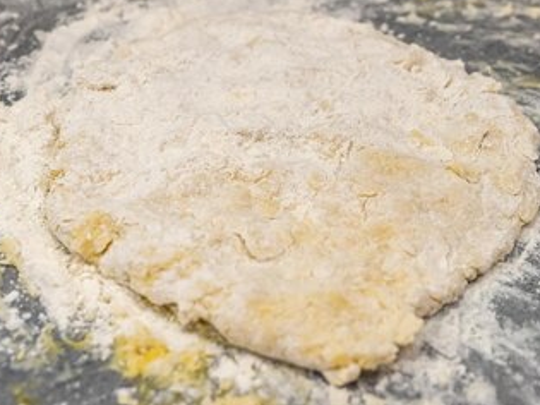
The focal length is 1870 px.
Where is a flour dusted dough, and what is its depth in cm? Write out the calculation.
Position in the image: (290, 182)
Opposite edges: (50, 155), (537, 206)
Apparent span = sqrt((537 - 50)**2 + (206 - 155)**2) = 490 px
True span ~ 18.2 cm
Depth = focal length * true span / apparent span = 1870 * 18.2 / 490 = 69.5 cm
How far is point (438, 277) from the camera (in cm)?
65.6
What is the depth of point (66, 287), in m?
0.66
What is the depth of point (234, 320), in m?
0.64
